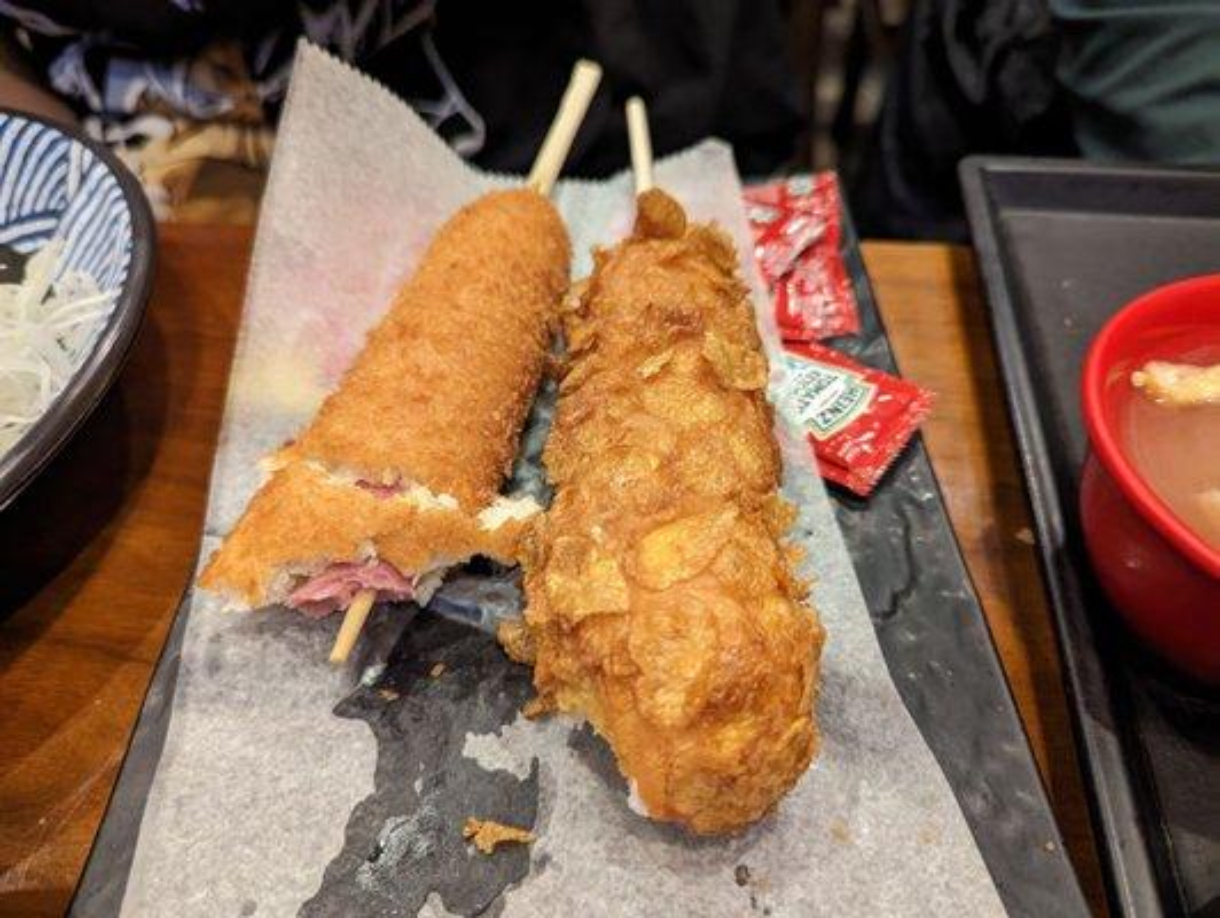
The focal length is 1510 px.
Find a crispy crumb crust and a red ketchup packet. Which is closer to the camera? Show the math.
Crispy crumb crust: pixel (670, 538), depth ~ 30.0 cm
Red ketchup packet: pixel (803, 255), depth ~ 41.0 cm
Comparison: 30.0 < 41.0
Closer: crispy crumb crust
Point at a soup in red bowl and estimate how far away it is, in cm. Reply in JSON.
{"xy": [1159, 469], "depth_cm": 30.5}
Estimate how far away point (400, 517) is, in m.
0.32
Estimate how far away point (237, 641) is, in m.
0.33
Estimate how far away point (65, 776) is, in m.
0.31
